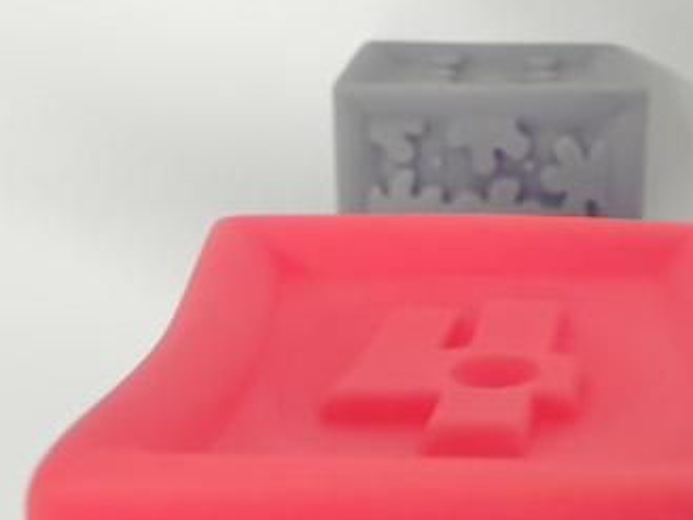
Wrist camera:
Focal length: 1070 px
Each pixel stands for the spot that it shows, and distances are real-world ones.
Input: From the spot at pixel (382, 39), how far is the spot at pixel (7, 293)?
Output: ~4.2 inches
Input: distance from the spot at pixel (609, 141) to the spot at pixel (81, 217)?
Output: ~5.1 inches
Input: Checking: how far is the spot at pixel (270, 136) from my camera right now?
Output: ~9.6 inches
Input: From the camera's point of view, which is nearer: the spot at pixel (382, 39) or the spot at pixel (609, 141)?
Output: the spot at pixel (609, 141)
